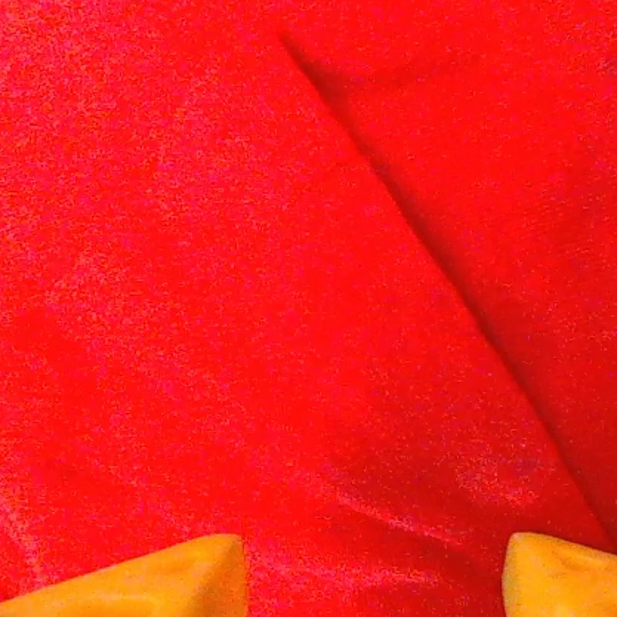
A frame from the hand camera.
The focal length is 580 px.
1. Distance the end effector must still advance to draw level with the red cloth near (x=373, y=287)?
2.1 centimeters.
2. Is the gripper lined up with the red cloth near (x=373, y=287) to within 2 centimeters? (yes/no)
No.
